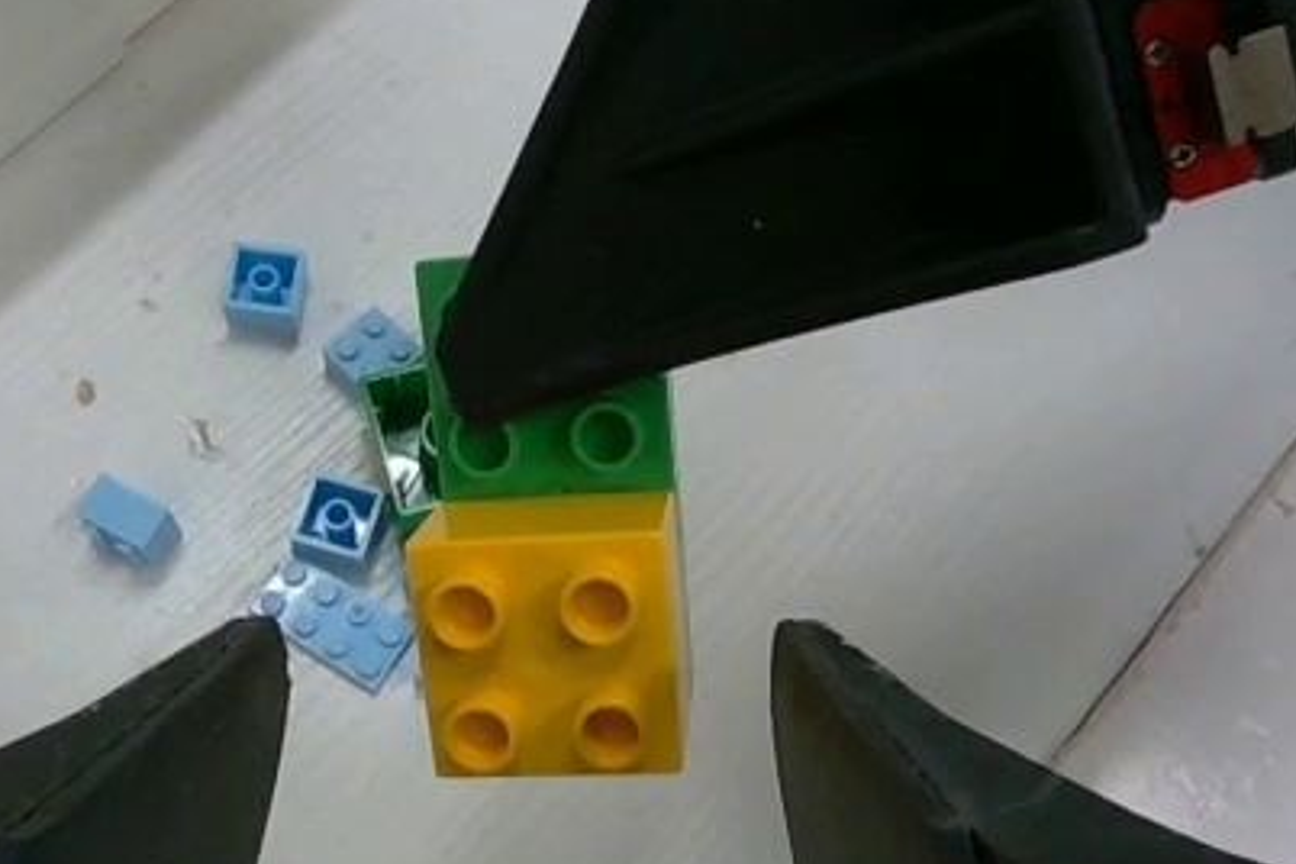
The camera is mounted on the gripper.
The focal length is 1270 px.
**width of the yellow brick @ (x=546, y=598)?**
0.031 m

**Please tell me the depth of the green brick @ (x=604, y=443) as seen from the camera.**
0.163 m

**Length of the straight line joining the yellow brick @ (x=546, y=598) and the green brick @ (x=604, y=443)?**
0.024 m

